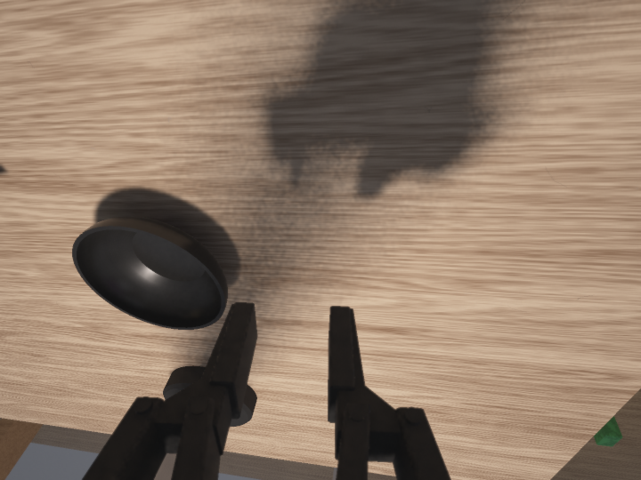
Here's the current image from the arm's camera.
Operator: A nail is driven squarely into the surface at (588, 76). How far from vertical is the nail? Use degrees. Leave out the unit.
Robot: 0
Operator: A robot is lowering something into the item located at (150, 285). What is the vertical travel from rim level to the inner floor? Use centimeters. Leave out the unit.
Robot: 2.4
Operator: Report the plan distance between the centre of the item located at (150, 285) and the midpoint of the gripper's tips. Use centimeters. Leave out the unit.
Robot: 11.2
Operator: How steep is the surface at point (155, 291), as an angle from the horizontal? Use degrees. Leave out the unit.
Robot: 38
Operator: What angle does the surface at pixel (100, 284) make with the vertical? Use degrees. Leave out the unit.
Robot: 9
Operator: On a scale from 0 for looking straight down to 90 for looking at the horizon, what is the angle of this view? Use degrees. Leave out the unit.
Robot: 44
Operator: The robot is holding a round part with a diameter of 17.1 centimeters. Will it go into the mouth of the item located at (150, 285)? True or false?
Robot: false
